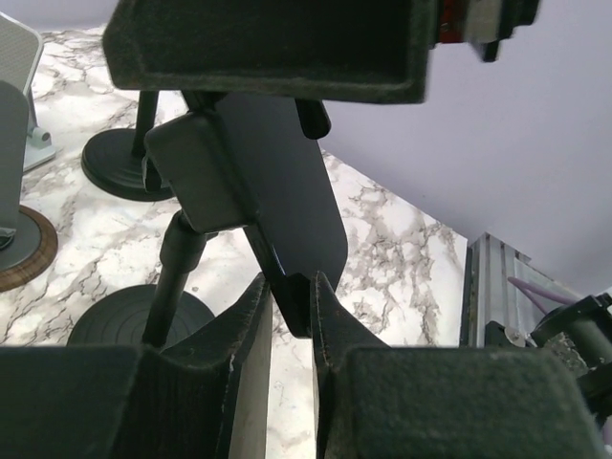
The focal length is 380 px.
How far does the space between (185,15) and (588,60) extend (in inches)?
22.52

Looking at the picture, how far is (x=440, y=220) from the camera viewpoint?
25.82 inches

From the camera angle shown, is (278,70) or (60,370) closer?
(60,370)

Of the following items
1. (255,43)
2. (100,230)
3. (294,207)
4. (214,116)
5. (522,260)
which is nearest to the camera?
(255,43)

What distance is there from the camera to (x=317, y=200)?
175 millimetres

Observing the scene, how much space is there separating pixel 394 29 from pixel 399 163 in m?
0.583

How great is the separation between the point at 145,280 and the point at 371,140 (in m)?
0.433

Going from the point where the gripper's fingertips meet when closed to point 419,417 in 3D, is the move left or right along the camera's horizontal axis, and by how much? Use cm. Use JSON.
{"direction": "right", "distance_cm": 1.6}

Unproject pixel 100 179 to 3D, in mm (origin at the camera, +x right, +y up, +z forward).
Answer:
(-210, 55, 375)

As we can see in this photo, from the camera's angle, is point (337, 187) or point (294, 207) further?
point (337, 187)

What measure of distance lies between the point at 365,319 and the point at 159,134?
33.8cm

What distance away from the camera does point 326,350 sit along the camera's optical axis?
7.4 centimetres

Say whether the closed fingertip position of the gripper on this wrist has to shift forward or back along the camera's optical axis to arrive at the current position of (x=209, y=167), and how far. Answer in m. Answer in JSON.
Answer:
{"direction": "back", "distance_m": 0.041}

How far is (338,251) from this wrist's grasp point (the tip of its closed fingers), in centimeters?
4.7

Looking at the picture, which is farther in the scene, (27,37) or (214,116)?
(27,37)

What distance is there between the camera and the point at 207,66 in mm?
87

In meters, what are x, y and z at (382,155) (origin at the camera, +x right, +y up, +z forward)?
(0.124, 0.133, 0.631)

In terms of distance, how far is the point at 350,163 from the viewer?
2.156 ft

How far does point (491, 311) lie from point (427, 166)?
0.247 metres

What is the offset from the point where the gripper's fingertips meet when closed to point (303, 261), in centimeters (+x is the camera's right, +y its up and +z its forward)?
(0.5, 0.8, -0.2)

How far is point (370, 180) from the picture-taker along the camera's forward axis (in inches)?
24.69

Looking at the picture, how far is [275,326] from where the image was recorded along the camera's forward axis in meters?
0.353

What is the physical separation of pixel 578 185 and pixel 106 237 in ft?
2.061

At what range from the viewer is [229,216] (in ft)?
0.378

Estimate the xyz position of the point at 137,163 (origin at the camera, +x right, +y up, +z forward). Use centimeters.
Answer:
(-18.6, 7.7, 40.3)

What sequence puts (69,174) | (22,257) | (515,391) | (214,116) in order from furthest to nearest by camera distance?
(69,174)
(22,257)
(214,116)
(515,391)

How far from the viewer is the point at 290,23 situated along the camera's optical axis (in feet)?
0.252
